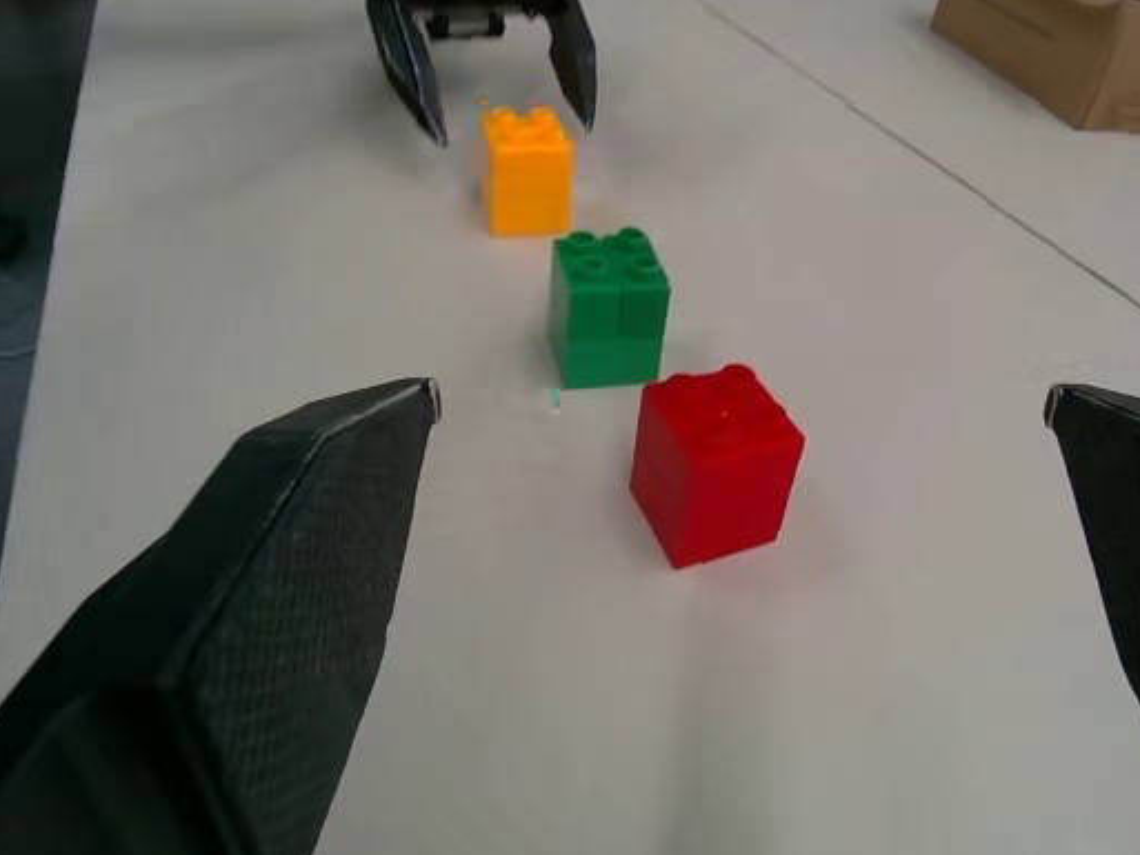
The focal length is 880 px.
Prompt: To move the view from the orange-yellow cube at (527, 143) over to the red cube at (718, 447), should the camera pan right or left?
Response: right

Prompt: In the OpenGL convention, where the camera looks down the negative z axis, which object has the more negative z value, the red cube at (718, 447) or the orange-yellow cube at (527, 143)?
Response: the orange-yellow cube

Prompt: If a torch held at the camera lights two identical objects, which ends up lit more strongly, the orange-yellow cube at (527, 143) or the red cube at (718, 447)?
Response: the red cube

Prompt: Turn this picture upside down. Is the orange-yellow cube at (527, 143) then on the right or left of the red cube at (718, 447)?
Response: right

